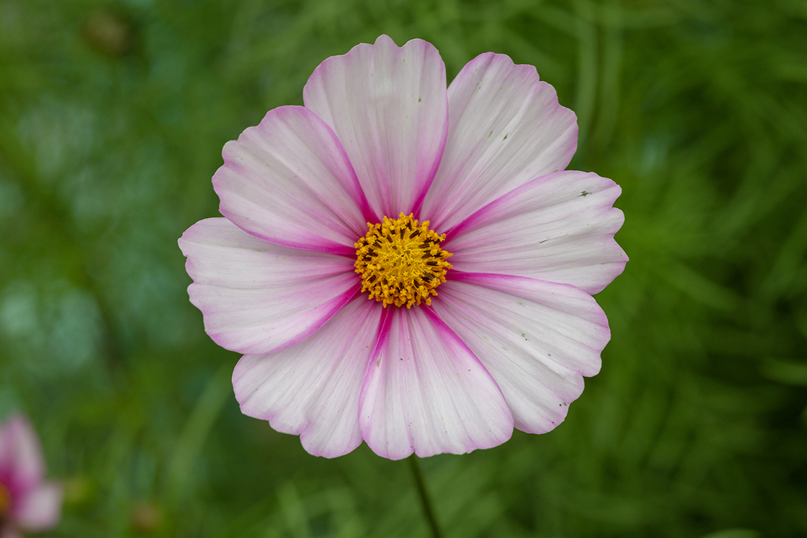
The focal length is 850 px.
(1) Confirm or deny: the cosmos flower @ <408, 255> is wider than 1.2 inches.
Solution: Yep
